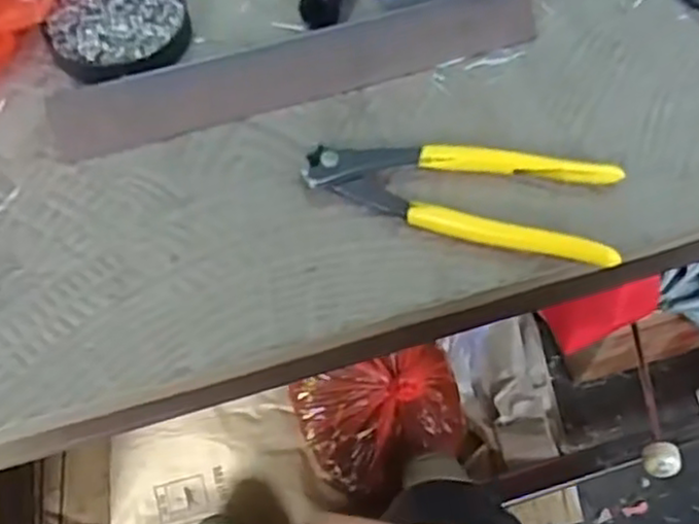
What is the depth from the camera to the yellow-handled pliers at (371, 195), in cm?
38.7
